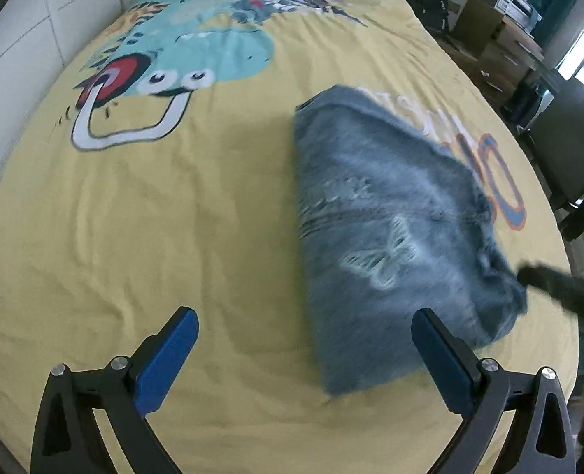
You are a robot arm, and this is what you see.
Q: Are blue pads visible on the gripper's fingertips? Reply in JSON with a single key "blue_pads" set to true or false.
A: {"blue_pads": true}
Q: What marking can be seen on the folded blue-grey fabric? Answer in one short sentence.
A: It has a pale butterfly-like design on it.
Q: From the camera, how far is the point @ (136, 246) (mm)?
A: 248 millimetres
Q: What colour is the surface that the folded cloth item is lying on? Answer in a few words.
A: Pale yellow
Q: How much farther off is the point at (455, 150) than the point at (174, 231) (mm)?
A: 117 millimetres
